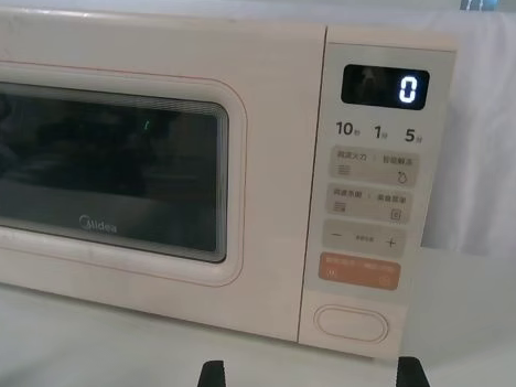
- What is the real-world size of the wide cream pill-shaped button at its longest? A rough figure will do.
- 0.06 m.
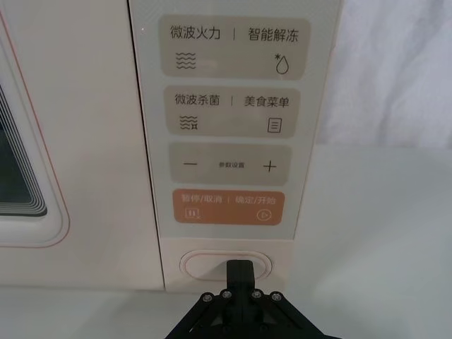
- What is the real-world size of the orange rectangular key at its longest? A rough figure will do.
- 0.06 m.
